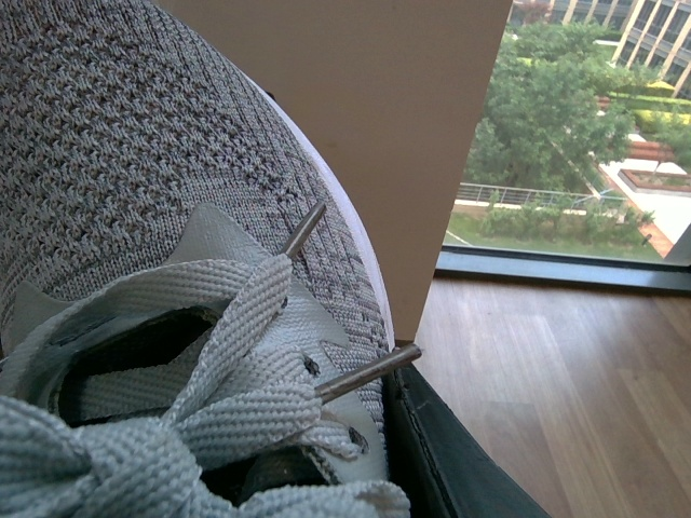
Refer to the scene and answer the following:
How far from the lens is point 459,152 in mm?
555

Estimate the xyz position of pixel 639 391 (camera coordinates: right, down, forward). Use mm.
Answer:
(603, 261, 872)

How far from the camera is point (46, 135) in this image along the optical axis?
0.099 m

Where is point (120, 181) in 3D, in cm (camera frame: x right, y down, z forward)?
(-5.0, -1.8, 9.4)

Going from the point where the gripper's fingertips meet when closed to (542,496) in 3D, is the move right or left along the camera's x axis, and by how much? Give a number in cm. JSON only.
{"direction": "right", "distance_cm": 31.3}

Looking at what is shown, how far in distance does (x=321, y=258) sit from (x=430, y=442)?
0.043 m

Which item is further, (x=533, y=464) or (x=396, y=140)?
(x=533, y=464)

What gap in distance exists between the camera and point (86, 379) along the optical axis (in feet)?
0.251

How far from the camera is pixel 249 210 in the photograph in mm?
94

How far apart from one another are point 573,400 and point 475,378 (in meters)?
0.193

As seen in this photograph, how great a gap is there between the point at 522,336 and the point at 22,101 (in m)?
1.012

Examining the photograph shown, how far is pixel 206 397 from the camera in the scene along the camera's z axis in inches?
2.61

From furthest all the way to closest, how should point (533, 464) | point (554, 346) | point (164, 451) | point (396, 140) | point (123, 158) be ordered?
point (554, 346) > point (533, 464) > point (396, 140) > point (123, 158) > point (164, 451)

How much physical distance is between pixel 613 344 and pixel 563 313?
12.5 cm

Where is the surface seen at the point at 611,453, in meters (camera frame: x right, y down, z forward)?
(0.473, 0.338, 0.757)

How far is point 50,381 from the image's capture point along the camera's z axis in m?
0.075

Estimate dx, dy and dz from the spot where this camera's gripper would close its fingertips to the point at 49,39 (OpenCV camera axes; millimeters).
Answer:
(-82, -78, 6)

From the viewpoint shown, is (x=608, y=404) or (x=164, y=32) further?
(x=608, y=404)

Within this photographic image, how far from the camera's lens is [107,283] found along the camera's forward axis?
0.280 feet

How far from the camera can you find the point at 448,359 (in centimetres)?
89.5

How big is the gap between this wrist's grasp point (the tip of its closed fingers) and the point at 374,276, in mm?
20

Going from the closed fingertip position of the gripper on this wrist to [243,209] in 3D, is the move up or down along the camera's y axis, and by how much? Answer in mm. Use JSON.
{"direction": "up", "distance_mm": 34}

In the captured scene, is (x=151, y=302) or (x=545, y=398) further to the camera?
(x=545, y=398)

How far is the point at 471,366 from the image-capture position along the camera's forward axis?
89.0 cm

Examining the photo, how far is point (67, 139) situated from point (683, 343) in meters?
1.269

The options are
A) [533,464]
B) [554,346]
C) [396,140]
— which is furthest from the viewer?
[554,346]
